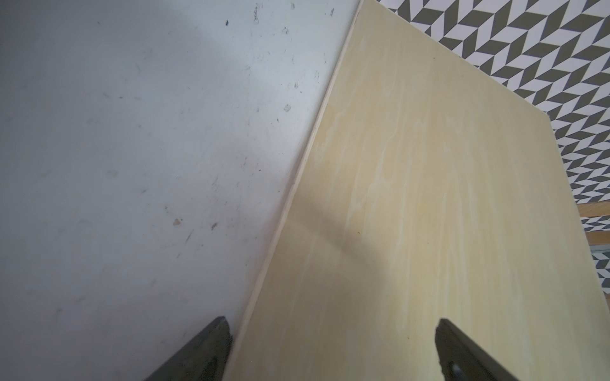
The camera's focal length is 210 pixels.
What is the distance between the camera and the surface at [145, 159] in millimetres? around 102mm
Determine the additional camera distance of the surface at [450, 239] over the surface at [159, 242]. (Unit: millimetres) around 87mm
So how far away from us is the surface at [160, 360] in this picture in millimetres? around 87mm
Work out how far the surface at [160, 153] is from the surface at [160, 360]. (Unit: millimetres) around 86mm
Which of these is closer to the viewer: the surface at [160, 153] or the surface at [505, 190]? the surface at [160, 153]
